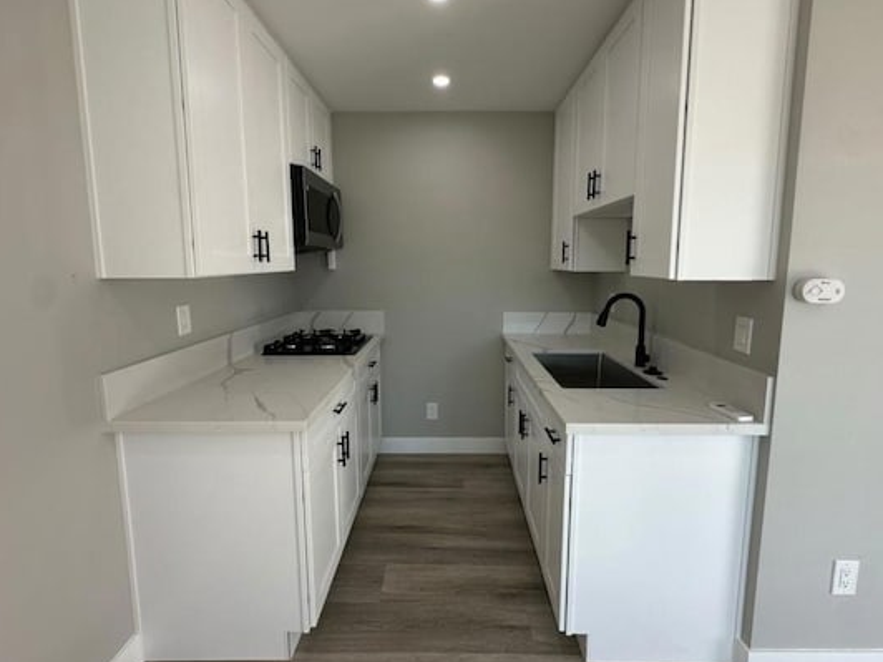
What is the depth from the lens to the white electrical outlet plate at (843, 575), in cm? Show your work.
Opposite edges: (845, 558), (845, 596)
Real size across the line of sight ≈ 12.7 cm
Size in pixels = 596 − 558 = 38 px
Focal length ≈ 440 px
Distance from the camera = focal length × real size / size in pixels = 440 × 12.7 / 38 = 147.1 cm
